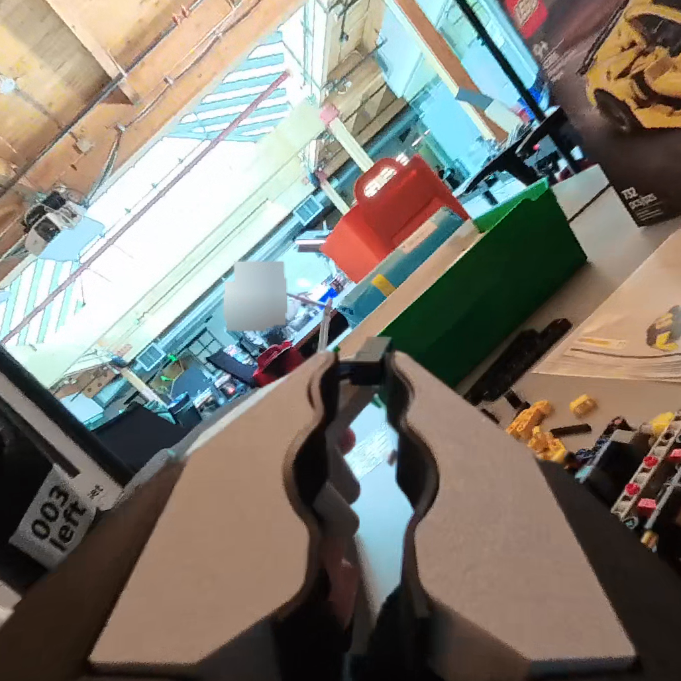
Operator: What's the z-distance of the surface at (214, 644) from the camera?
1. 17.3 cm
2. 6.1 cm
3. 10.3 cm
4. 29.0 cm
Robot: 2. 6.1 cm
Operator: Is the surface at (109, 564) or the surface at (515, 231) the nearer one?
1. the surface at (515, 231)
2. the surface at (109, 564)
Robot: 2. the surface at (109, 564)
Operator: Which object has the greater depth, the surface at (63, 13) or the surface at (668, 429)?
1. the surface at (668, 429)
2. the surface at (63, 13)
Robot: 2. the surface at (63, 13)
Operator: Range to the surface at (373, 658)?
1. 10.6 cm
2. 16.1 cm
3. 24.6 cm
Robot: 3. 24.6 cm
